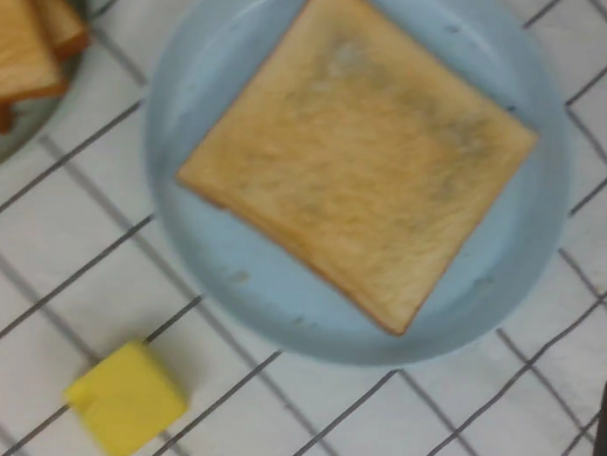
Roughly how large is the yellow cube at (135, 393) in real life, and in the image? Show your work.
Actual size ≈ 3.6 cm
Edges: (88, 429), (165, 371)
Size in the image = √((165 − 88)² + (429 − 371)²) = 96 px
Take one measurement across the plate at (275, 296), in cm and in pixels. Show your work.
Actual size ≈ 18.9 cm
Edges: (178, 27), (536, 278)
Size in the image = √((536 − 178)² + (278 − 27)²) = 437 px
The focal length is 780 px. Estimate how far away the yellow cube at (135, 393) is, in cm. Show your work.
Depth = focal length × actual size / size in the image = 780 × 3.6 / 96 = 29.2 cm
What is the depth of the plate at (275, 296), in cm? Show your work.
Depth = focal length × actual size / size in the image = 780 × 18.9 / 437 = 33.7 cm
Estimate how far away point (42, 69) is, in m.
0.28
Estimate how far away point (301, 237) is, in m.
0.33
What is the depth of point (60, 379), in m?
0.33
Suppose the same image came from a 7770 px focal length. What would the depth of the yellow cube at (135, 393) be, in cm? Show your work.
Depth = focal length × actual size / size in the image = 7770 × 3.6 / 96 = 291.4 cm
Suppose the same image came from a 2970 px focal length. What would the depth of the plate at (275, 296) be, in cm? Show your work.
Depth = focal length × actual size / size in the image = 2970 × 18.9 / 437 = 128.5 cm
